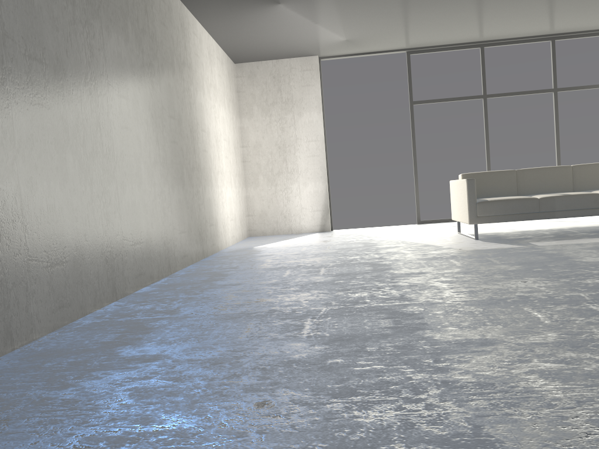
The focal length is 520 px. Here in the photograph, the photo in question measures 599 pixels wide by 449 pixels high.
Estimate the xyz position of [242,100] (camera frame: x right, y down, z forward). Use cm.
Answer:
(-82, -178, 746)

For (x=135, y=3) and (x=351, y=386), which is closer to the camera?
(x=351, y=386)

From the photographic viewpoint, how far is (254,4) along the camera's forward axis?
17.1ft

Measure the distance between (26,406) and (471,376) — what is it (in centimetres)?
131

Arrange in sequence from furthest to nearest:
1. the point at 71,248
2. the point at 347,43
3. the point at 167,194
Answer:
the point at 347,43, the point at 167,194, the point at 71,248

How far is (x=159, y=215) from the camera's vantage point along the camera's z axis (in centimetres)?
400

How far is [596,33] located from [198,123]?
18.7 feet

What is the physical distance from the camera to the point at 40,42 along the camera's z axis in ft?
8.33

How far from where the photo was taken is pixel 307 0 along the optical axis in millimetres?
5222

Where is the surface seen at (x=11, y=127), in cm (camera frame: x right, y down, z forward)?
(-126, -42, 227)

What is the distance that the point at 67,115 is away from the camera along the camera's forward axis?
9.02 ft

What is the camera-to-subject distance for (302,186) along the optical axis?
7.46 m

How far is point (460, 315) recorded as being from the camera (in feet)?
7.19

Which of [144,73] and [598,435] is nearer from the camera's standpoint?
[598,435]

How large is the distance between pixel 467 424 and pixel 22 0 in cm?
257

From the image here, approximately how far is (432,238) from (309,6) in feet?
8.96

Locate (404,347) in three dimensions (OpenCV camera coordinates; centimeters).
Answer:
(37, 43, 182)

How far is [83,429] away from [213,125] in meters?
4.91

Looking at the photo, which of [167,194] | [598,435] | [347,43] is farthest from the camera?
[347,43]

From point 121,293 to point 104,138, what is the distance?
3.17ft

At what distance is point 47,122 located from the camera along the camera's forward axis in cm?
255

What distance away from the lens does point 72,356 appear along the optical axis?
6.66 feet

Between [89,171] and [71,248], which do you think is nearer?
[71,248]
